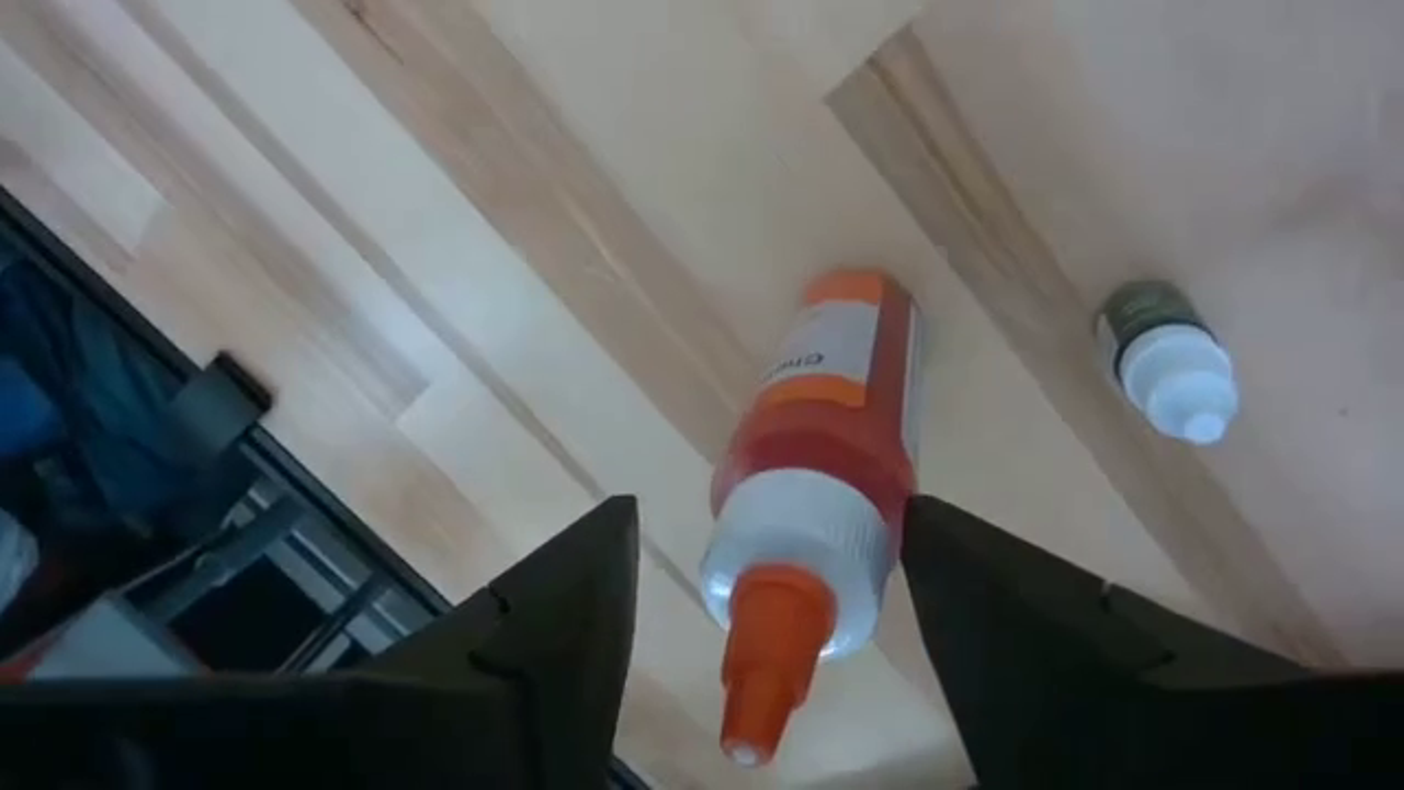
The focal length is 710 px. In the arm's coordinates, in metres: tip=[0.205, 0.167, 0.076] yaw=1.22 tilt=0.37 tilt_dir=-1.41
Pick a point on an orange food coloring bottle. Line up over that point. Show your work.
Orange food coloring bottle: pixel (817, 475)
Going straight down, the gripper lands at: (772, 519)
Offset right in the image ≈ 0.007 m
Offset up in the image ≈ 0.012 m
Image right, in the arm's axes = (cos(yaw), sin(yaw)) = (cos(1.22), sin(1.22)) = (0.344, 0.939)
Image up, in the arm's axes = (-sin(yaw), cos(yaw)) = (-0.939, 0.344)
Move = offset right · image right + offset up · image up = 0.007 · (0.344, 0.939) + 0.012 · (-0.939, 0.344) = (-0.009, 0.011) m
Goal = tip + move = (0.205, 0.167) + (-0.009, 0.011) = (0.196, 0.178) m
Length of the move = √((-0.009)² + 0.011²) = 0.014 m
Lined up before the move (within 0.02 m)? 0.014 < 0.02, so yes
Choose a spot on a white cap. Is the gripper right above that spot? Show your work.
White cap: pixel (1161, 365)
Going straight down, the gripper lands at: (772, 519)
Offset right in the image ≈ 0.061 m
Offset up in the image ≈ 0.010 m
Image right, in the arm's axes = (cos(yaw), sin(yaw)) = (cos(1.22), sin(1.22)) = (0.344, 0.939)
Image up, in the arm's axes = (-sin(yaw), cos(yaw)) = (-0.939, 0.344)
Move = offset right · image right + offset up · image up = 0.061 · (0.344, 0.939) + 0.010 · (-0.939, 0.344) = (0.012, 0.061) m
Goal = tip + move = (0.205, 0.167) + (0.012, 0.061) = (0.217, 0.228) m
Length of the move = √(0.012² + 0.061²) = 0.062 m
Lined up (within 0.02 m)? 0.062 ≥ 0.02, so no
